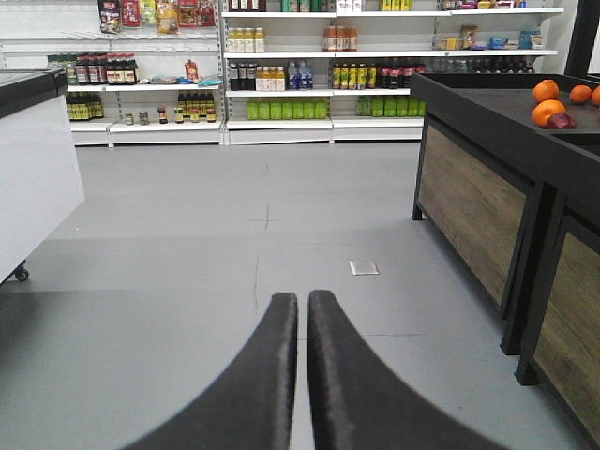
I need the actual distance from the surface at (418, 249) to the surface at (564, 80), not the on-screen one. 1.00 m
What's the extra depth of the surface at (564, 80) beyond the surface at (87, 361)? 0.59 m
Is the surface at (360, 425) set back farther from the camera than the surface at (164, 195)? no
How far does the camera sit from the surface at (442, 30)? 4.02 m
